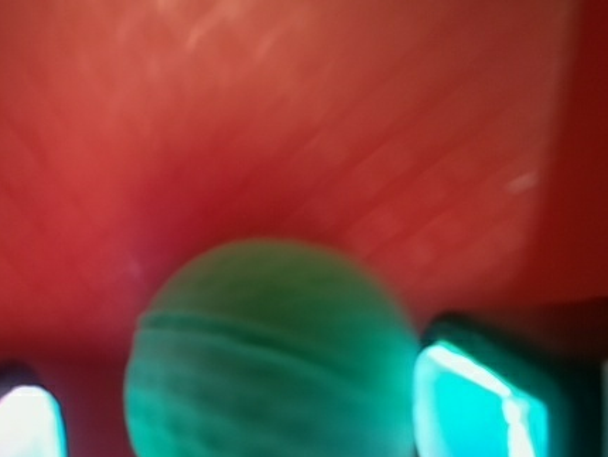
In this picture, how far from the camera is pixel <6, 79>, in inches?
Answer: It's 2.6 in away.
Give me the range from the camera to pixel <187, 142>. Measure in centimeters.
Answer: Maybe 7.3 cm.
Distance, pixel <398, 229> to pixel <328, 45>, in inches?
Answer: I'd say 1.3 in.
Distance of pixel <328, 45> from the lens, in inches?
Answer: I'd say 3.0 in.
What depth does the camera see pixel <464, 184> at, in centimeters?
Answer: Around 8.5 cm.
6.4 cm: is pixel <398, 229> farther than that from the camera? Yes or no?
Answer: Yes.
